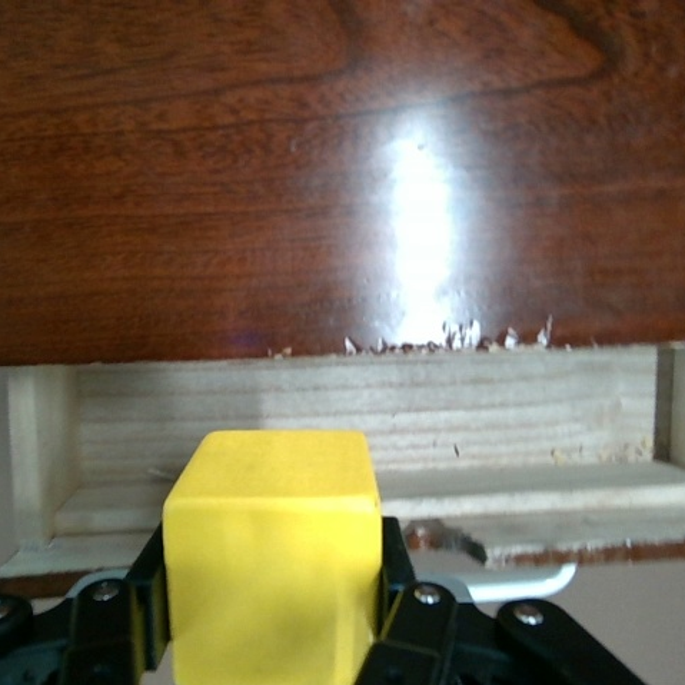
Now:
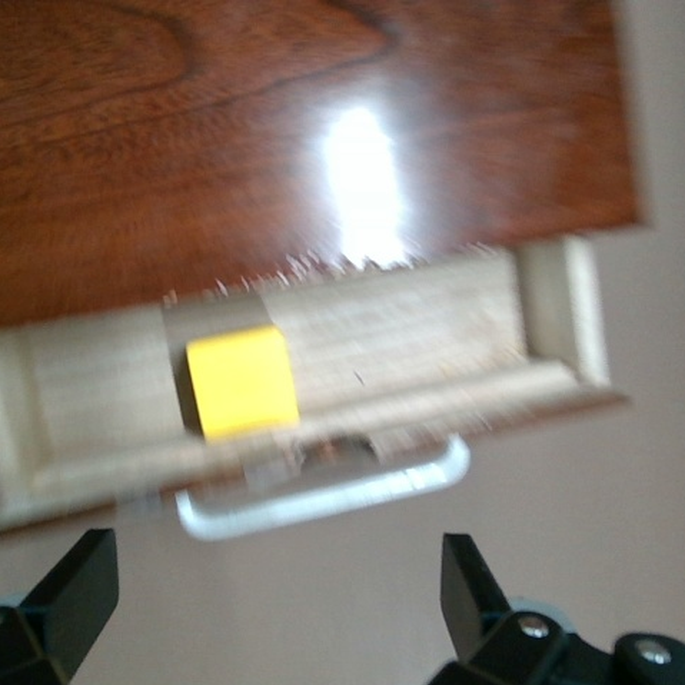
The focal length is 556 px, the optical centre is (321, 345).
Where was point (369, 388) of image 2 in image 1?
[465, 463]
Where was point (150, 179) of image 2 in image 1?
[282, 197]
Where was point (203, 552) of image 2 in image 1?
hidden
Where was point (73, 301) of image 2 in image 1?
[160, 339]
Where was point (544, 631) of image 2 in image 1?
on the gripper
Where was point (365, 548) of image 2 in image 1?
hidden
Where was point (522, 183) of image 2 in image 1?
out of view
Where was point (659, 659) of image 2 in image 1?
on the gripper
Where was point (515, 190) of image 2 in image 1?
out of view
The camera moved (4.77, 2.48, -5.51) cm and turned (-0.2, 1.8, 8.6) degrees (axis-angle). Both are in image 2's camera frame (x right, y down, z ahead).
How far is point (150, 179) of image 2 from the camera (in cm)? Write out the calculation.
Match in image 1: (282, 197)
Lens distortion: small
Without the rotation = (282, 197) rotated by (0.2, -1.8, -8.6) degrees = (242, 203)
Shift in x = 242 − 150 = 92 px
Pixels from centre = 242 − 321 = -79 px
Depth = (focal length × move right − pixels from centre × move ahead) / shift = (556 × 4.77 − (-79) × (-5.51)) / 92 = (2652.12 − 435.29) / 92 = 2216.83 / 92 = 24.1 cm
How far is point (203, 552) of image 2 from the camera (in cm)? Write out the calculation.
Match in image 1: hidden, so can't triangulate
Depth ≈ 46.1 cm
